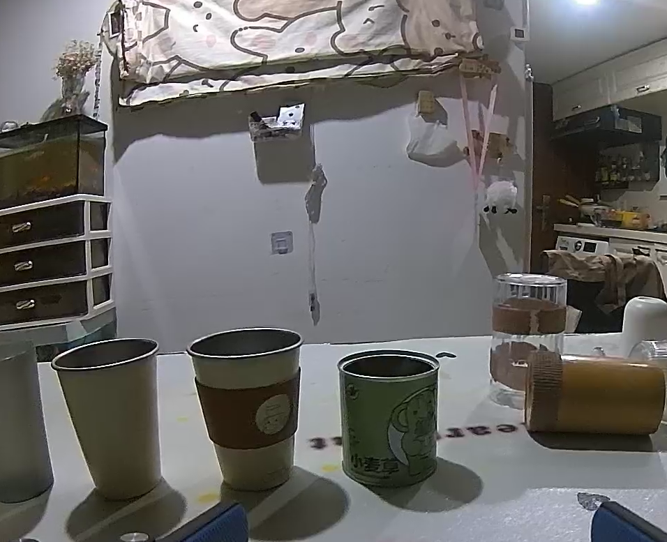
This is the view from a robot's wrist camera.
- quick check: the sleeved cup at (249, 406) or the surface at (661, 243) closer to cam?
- the sleeved cup at (249, 406)
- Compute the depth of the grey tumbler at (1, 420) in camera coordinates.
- 30.1 cm
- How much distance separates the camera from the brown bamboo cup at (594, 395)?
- 35.7 cm
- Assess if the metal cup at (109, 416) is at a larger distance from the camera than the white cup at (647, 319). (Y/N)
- N
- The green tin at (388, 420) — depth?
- 31.6 cm
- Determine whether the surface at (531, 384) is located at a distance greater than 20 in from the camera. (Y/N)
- N
